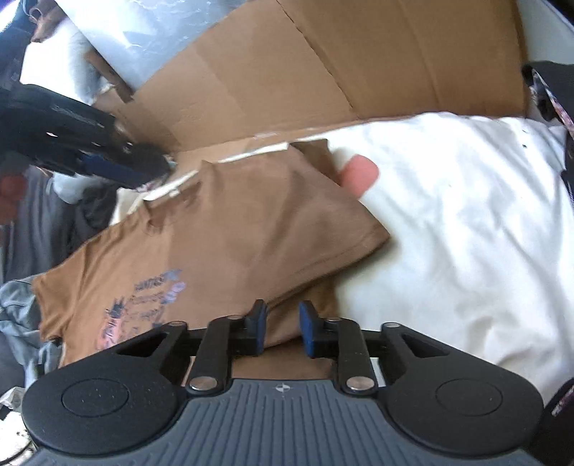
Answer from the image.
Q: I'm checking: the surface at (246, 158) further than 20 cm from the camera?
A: Yes.
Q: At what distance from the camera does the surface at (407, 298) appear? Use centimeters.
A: Around 17 cm.
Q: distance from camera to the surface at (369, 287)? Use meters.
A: Around 0.19 m.
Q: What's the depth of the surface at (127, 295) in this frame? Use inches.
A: Around 14 in.
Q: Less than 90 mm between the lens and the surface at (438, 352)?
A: Yes.
